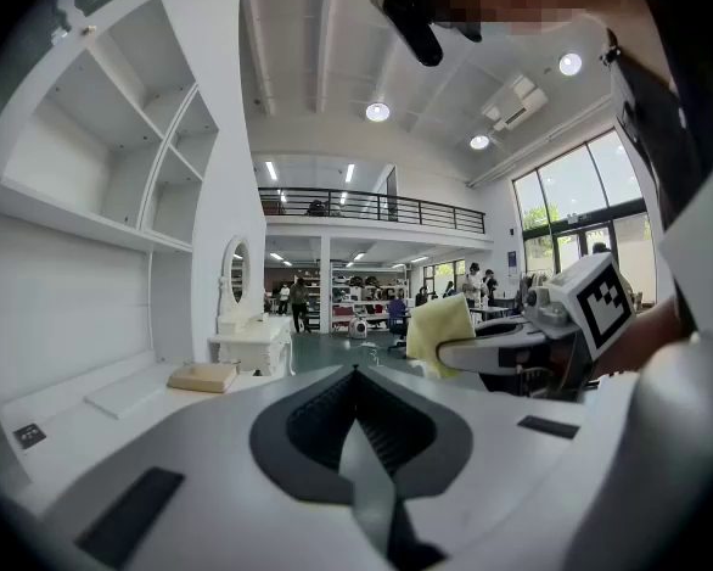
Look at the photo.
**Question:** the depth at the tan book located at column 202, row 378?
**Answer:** Approx. 49 cm

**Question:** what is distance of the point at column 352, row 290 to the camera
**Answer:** Approx. 474 cm

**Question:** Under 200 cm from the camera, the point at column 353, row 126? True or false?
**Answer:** False

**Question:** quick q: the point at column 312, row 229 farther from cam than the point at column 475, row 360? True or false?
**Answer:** True

